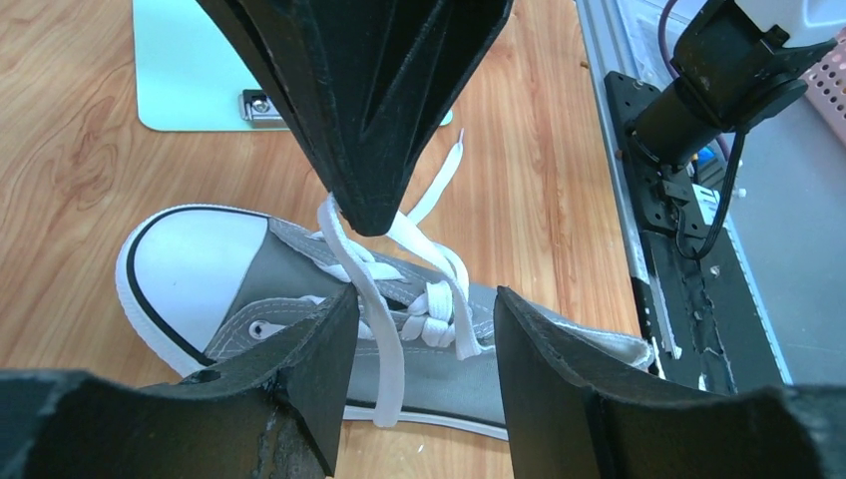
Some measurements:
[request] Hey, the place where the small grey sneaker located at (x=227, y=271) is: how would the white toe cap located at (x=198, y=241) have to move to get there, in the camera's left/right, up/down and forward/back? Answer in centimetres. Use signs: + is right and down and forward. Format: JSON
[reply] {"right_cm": 1.5, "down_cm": 1.3, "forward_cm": -0.3}
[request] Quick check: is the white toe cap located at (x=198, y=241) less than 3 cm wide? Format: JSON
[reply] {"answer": false}
